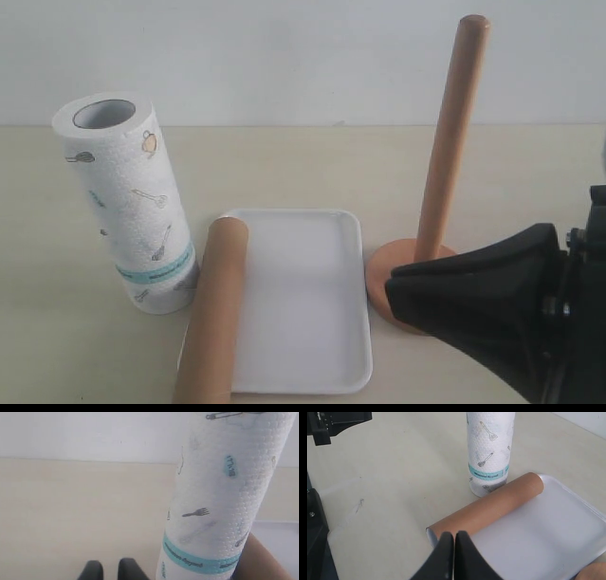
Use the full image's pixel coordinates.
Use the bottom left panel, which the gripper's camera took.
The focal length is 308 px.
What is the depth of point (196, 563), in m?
0.31
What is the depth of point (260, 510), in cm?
54.1
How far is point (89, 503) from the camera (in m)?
0.52
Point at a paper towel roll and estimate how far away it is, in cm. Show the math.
Location: (218, 490)
Endpoints: (179, 464), (263, 498)
Span in pixels = sqrt((263 - 179)**2 + (498 - 464)**2) = 91 px
Real span ~ 7.9 cm
Distance = focal length * real span / span in pixels = 308 * 7.9 / 91 = 26.7 cm
